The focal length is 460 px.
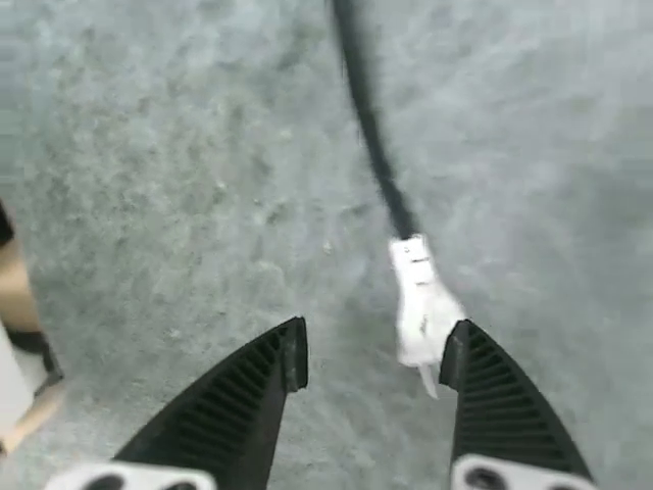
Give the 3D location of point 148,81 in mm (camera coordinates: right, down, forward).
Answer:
(-50, -44, 123)

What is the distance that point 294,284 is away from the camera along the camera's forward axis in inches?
5.81

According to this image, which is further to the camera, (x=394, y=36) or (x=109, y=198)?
(x=109, y=198)

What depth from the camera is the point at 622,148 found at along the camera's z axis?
0.412ft

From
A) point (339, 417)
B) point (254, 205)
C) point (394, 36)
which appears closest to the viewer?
point (394, 36)

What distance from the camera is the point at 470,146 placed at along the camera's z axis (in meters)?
0.13

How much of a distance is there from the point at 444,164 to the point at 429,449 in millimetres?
112

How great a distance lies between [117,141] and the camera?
0.429ft

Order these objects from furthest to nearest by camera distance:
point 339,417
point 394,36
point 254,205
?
point 339,417, point 254,205, point 394,36

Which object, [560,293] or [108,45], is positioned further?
[560,293]

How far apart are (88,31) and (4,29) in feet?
0.08

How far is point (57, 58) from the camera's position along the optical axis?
12.2 centimetres

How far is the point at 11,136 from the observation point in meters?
0.13

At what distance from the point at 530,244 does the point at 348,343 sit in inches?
2.61

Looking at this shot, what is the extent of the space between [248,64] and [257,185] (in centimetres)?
3.3

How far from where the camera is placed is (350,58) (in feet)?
0.39

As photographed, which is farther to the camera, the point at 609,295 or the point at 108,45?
the point at 609,295

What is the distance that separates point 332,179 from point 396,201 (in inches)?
0.79

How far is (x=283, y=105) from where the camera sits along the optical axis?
125 millimetres

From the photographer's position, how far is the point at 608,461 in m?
0.17

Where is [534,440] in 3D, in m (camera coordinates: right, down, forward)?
(0.035, 0.034, 0.081)

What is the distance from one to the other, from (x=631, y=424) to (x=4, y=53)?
0.760 feet

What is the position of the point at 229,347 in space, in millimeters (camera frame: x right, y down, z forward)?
(-37, 35, 159)
